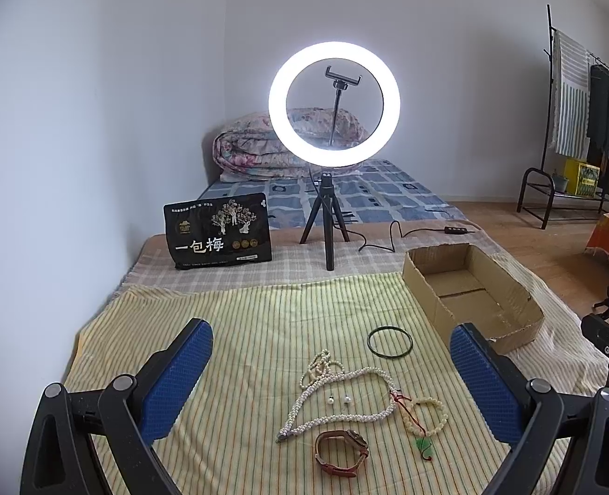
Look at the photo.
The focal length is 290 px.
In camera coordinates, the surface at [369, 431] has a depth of 284 millimeters.
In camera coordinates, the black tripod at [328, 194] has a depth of 611 millimeters.
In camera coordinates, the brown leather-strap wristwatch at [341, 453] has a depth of 262 millimeters.
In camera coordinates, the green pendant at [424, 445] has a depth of 253 millimeters.
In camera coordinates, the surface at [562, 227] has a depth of 1471 millimeters.
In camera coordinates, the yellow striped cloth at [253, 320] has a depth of 467 millimeters.
